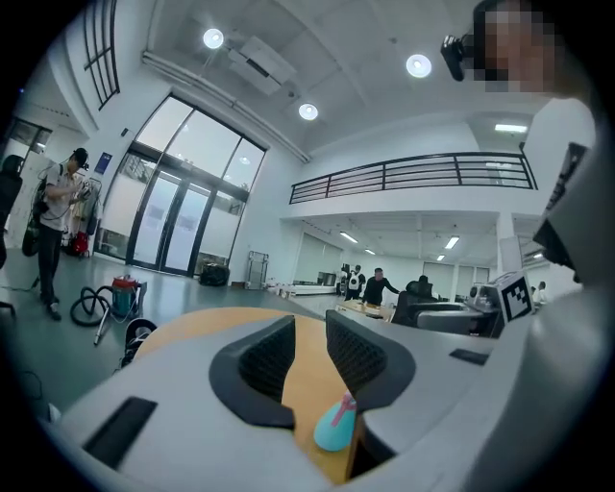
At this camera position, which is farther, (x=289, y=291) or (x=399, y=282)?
(x=399, y=282)

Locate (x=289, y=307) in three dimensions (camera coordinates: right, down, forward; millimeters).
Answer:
(-436, 1516, 3203)

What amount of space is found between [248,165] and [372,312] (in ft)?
15.356

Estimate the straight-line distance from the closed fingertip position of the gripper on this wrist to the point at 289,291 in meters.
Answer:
4.673

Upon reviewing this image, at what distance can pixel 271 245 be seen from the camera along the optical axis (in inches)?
167.67

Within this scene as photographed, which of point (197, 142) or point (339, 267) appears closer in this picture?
point (197, 142)

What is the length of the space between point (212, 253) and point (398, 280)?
272.22 inches

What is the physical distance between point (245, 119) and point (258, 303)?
4.741 m

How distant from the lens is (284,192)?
174.40 inches

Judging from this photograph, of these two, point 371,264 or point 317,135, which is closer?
point 317,135

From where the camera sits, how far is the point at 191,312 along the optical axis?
0.507 m

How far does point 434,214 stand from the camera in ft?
6.256

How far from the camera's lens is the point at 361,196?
8.992ft

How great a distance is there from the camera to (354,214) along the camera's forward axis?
2838mm

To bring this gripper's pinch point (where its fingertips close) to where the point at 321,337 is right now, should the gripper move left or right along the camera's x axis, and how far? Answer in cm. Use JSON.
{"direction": "right", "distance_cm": 5.4}

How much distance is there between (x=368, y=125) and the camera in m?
3.018

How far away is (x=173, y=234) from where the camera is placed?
101.13 inches

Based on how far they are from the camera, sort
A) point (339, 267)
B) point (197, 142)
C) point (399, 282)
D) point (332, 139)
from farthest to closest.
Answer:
1. point (339, 267)
2. point (399, 282)
3. point (332, 139)
4. point (197, 142)

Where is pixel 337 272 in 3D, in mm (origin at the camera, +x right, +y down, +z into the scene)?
(1469, 1516, 7094)

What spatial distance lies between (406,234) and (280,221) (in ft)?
12.157

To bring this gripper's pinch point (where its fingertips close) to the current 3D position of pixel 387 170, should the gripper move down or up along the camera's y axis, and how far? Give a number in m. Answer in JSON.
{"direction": "up", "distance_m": 1.558}

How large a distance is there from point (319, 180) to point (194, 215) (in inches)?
132.67

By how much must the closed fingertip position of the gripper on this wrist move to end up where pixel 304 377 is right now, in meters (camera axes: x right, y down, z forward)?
(-0.020, 0.340, 0.222)

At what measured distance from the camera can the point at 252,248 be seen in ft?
12.629

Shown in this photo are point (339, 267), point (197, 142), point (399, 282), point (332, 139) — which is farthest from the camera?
point (339, 267)

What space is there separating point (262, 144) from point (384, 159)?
11.348 ft

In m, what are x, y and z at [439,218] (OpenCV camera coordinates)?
(2.678, -0.483, 2.349)
